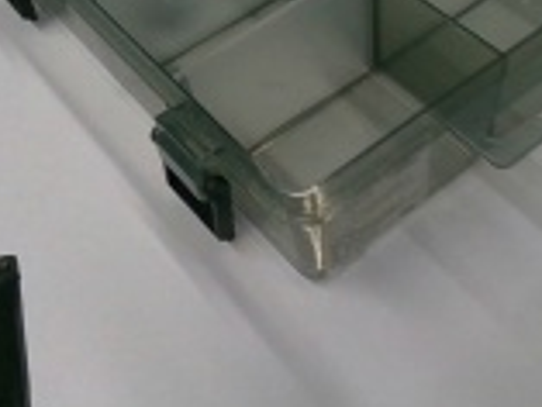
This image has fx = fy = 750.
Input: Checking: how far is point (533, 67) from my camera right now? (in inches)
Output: It's 7 inches away.
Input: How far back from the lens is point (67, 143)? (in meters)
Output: 0.24 meters or so.
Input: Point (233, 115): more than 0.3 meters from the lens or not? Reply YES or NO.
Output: NO.
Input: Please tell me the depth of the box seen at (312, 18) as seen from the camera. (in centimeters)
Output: 20 centimeters.
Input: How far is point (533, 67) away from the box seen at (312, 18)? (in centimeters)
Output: Best guess: 6 centimeters.
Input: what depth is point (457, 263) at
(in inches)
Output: Around 8 inches.
